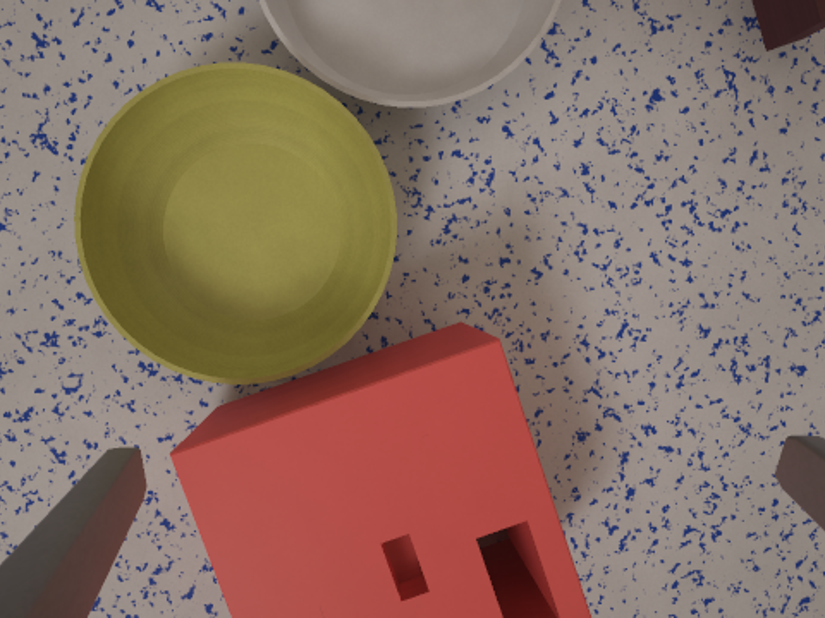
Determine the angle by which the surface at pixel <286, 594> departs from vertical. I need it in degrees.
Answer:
90
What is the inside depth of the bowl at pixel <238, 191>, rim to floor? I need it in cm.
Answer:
2
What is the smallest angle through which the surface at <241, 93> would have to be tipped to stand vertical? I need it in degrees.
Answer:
29
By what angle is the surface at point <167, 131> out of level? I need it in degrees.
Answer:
53
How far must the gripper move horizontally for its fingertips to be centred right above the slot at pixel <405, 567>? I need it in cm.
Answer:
4
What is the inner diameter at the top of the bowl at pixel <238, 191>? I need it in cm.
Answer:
8
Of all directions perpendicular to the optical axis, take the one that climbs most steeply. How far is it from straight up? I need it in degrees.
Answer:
83
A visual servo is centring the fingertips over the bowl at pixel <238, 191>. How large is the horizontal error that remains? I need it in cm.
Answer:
6
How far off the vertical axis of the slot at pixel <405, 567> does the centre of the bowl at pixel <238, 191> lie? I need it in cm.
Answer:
9
